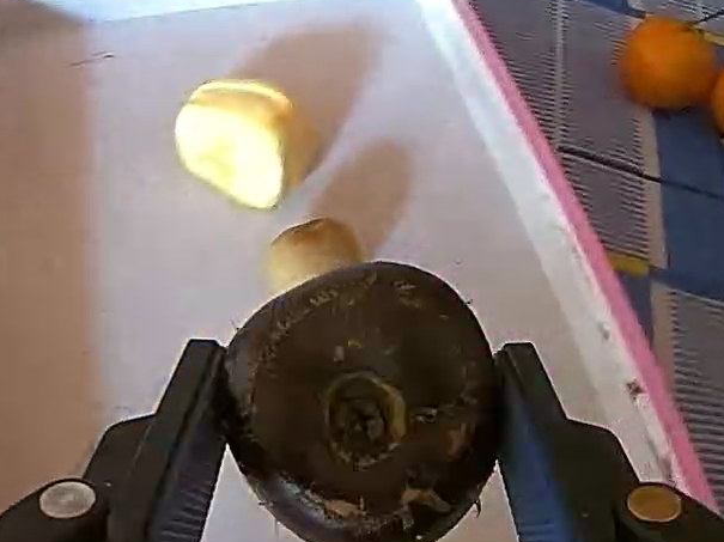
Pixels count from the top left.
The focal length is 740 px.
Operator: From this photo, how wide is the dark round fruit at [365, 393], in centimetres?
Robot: Looks like 4.1 cm.
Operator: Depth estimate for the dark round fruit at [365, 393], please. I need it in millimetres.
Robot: Its depth is about 101 mm.
